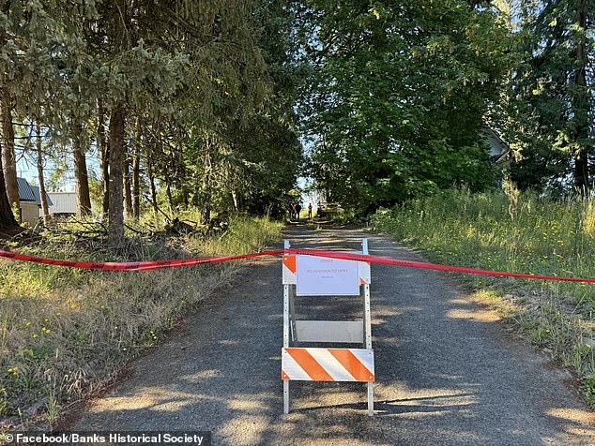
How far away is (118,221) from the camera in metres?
7.47

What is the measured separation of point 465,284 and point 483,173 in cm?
1250

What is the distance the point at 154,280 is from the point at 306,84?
11.3m

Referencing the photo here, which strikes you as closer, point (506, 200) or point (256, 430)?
point (256, 430)

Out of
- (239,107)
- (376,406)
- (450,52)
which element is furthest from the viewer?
(450,52)

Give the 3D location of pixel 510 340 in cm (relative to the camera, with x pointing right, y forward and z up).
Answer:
(235, 442, -130)

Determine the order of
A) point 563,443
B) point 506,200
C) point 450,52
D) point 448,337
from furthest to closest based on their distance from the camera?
point 450,52 → point 506,200 → point 448,337 → point 563,443

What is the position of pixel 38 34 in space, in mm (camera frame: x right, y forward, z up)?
(-2842, 4398, 2078)

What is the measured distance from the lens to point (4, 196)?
842 centimetres

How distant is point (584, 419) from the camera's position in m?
3.03

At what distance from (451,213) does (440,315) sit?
7.22 metres

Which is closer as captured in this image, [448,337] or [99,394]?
[99,394]

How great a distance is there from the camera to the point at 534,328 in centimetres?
450

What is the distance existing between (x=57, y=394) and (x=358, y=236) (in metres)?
11.5

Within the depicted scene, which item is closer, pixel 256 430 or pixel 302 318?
pixel 256 430

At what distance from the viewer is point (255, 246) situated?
35.4ft

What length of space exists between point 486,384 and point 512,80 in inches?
827

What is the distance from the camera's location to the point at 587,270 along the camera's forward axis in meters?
5.60

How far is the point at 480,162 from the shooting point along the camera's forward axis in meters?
16.5

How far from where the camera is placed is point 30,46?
14.3 feet

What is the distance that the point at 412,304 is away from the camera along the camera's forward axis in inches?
227

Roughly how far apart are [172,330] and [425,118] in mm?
14109

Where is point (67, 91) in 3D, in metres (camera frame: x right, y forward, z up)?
(-2.67, 4.63, 1.53)
